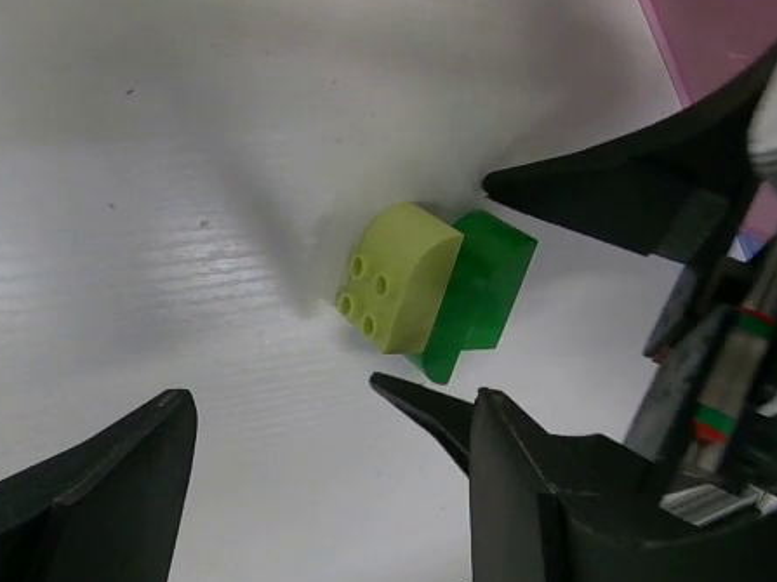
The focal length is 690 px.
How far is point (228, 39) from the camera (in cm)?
19.3
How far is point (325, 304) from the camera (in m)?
0.262
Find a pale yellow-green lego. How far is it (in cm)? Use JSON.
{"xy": [402, 257], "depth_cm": 23.4}
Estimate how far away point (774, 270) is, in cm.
15.5
